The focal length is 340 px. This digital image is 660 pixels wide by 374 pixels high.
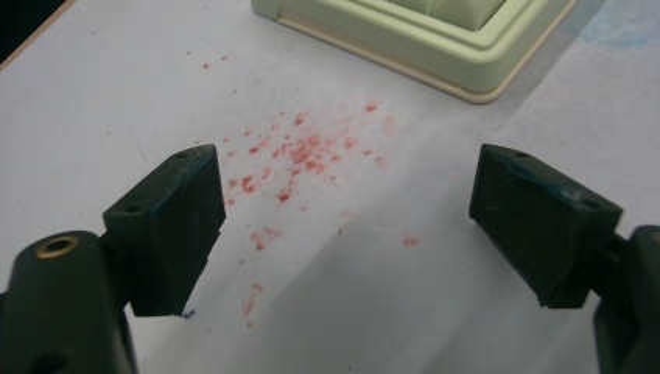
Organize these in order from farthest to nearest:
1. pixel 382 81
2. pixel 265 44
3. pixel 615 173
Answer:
pixel 265 44
pixel 382 81
pixel 615 173

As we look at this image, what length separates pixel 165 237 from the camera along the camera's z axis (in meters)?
0.072

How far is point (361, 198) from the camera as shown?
122 mm

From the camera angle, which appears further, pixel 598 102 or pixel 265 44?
pixel 265 44

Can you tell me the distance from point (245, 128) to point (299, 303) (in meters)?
0.086

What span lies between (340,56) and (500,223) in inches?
4.21

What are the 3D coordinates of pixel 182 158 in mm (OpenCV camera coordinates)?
(-41, -8, 93)

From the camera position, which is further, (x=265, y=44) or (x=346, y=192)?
(x=265, y=44)

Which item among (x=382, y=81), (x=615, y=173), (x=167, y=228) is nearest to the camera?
(x=167, y=228)

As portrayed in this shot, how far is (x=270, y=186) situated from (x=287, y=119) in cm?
3.3

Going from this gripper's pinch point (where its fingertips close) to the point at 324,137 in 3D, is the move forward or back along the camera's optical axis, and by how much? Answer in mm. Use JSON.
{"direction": "forward", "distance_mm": 32}

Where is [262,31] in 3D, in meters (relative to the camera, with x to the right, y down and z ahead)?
(-0.038, -0.087, 0.188)

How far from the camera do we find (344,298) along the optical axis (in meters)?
0.109

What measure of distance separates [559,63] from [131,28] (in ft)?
0.896

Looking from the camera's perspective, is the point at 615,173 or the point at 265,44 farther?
the point at 265,44

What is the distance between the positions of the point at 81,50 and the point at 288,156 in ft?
0.767

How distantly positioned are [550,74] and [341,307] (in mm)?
107

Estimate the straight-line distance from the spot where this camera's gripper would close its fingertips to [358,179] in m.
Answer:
0.019

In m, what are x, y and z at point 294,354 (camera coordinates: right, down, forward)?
(-0.011, 0.053, 0.107)

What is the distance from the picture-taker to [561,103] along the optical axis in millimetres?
111

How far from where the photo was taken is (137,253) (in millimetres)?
70

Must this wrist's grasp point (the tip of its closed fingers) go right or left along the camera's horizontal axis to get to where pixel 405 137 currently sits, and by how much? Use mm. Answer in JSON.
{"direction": "right", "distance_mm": 23}

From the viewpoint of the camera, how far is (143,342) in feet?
0.422

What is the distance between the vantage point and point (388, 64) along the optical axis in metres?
0.141

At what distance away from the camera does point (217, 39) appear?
0.201m

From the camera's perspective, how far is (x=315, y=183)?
0.434 feet

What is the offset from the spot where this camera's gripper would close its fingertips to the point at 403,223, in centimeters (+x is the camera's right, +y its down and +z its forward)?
(2.0, 1.7, 0.5)
